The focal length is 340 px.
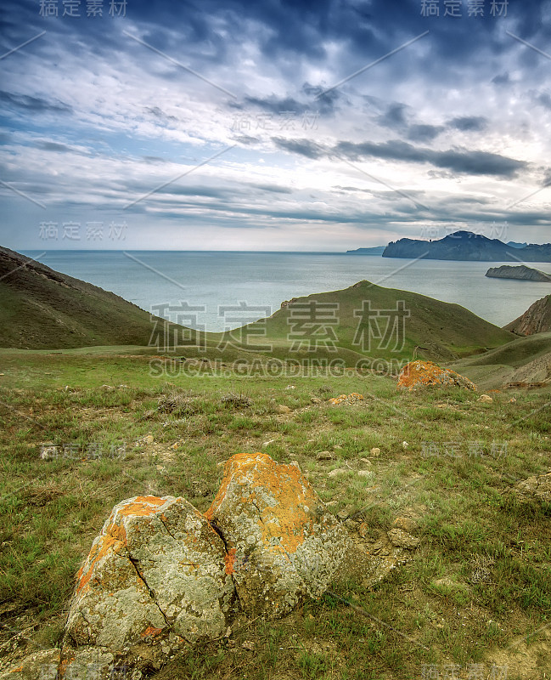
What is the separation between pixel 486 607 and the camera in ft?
12.4

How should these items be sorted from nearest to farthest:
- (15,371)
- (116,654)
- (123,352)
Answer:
(116,654) → (15,371) → (123,352)

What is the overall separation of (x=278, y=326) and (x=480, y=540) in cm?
7228

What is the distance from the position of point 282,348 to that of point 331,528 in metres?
47.7

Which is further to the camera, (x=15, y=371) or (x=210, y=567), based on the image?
(x=15, y=371)

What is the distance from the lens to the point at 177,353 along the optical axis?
3491cm

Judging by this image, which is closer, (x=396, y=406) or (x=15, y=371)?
(x=396, y=406)

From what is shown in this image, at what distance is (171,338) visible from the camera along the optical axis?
5281 cm

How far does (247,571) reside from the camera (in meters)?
3.68

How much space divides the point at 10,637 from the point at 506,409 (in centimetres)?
1183

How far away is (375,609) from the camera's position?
12.2 ft

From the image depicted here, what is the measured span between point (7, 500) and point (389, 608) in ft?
19.8

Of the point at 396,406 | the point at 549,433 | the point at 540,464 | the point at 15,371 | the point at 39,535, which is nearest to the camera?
the point at 39,535

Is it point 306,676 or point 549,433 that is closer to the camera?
point 306,676

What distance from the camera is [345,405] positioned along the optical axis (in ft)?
37.6

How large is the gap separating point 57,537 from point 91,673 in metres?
2.44

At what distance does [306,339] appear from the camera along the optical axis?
69.9m

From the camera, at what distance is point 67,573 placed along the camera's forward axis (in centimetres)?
414

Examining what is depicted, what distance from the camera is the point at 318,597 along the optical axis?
383cm

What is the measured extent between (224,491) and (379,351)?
68.9 meters

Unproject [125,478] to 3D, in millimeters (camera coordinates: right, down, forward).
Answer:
(-2866, 2631, 6469)

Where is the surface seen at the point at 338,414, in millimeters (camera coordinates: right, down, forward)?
(1897, 2243, 10242)

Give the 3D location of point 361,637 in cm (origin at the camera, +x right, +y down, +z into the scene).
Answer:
(88, 305, 349)
